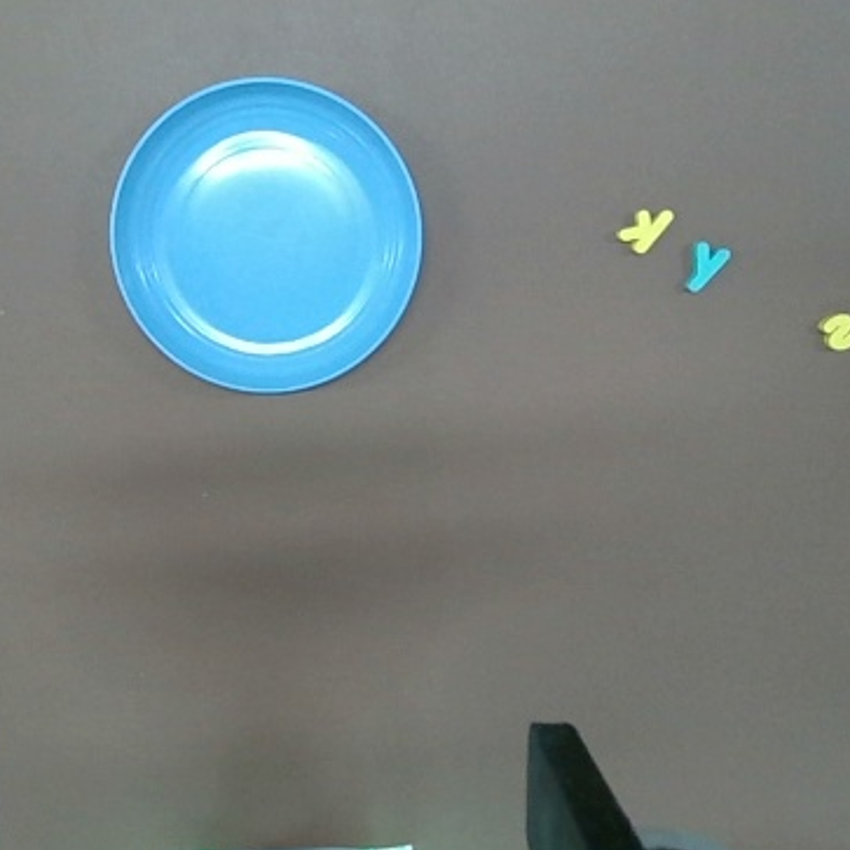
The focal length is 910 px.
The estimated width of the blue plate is 20 centimetres.
